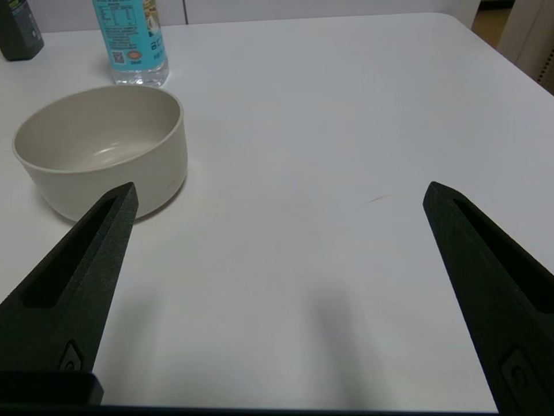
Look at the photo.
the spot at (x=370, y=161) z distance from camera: 12.3 inches
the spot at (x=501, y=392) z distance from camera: 3.4 inches
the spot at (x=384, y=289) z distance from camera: 8.5 inches
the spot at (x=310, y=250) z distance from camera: 9.4 inches
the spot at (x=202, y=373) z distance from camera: 7.0 inches
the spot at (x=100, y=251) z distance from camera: 3.7 inches
